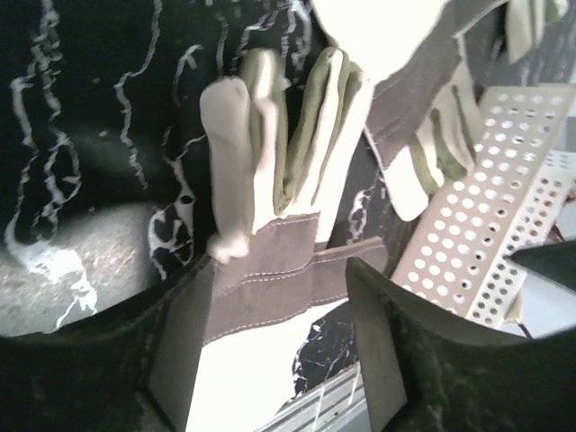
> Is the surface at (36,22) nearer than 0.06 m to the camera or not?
no
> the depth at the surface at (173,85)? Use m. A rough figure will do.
0.15 m
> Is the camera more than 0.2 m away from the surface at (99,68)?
no
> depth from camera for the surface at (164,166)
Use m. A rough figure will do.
0.16 m
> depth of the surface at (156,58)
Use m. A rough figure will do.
0.14 m
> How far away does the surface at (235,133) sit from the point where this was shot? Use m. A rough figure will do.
0.16 m
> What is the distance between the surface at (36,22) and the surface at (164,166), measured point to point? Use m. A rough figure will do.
0.07 m
